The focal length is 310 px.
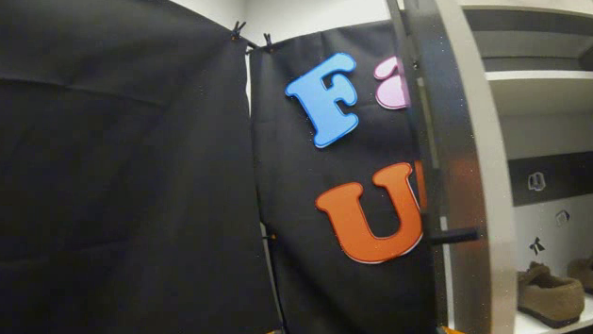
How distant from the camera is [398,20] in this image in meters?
0.391

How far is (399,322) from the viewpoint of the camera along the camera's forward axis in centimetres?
80.0

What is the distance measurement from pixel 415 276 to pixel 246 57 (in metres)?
1.067

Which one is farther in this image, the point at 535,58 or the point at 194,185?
the point at 194,185

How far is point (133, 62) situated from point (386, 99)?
0.756m

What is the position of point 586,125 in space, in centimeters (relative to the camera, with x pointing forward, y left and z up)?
(49.8, -72.2, 15.8)

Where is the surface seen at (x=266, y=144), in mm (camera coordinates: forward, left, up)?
(1014, 103, 85)

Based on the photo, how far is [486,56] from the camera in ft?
1.828

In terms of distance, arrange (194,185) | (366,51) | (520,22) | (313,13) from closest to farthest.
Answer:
(520,22)
(194,185)
(366,51)
(313,13)

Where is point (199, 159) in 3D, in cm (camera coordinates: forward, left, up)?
(82.1, 27.5, 2.7)

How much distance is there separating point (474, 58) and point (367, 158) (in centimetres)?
77.0

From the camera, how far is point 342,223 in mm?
906

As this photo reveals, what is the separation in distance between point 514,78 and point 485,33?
0.624 feet

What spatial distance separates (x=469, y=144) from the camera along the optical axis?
159mm

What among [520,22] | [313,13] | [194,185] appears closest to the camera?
[520,22]

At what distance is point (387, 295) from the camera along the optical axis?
82.7 cm

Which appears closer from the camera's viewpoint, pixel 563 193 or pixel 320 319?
pixel 563 193

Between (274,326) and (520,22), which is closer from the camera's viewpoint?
(520,22)

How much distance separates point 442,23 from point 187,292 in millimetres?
783

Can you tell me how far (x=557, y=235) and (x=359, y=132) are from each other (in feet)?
2.189

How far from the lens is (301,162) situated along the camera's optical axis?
3.190ft

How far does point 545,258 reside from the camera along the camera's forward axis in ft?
1.655

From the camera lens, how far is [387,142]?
35.01 inches
